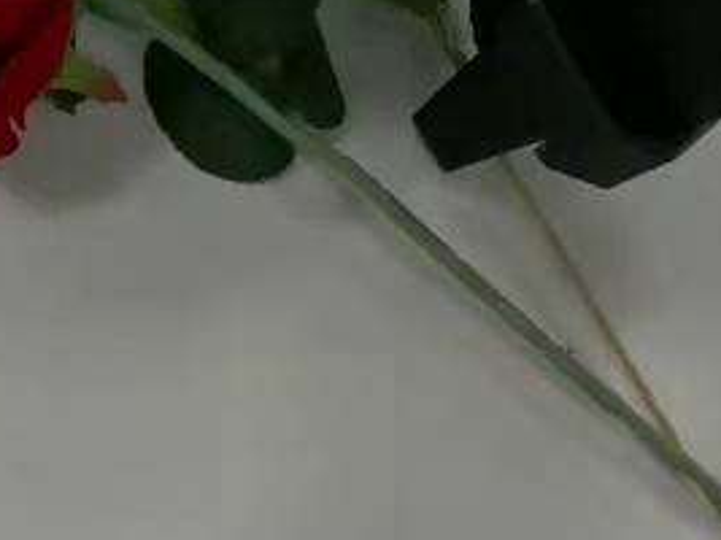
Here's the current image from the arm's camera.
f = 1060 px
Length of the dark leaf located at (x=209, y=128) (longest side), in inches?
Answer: Roughly 1.7 inches
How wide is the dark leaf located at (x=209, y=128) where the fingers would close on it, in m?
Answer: Roughly 0.020 metres
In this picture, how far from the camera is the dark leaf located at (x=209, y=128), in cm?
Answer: Roughly 29.1 centimetres
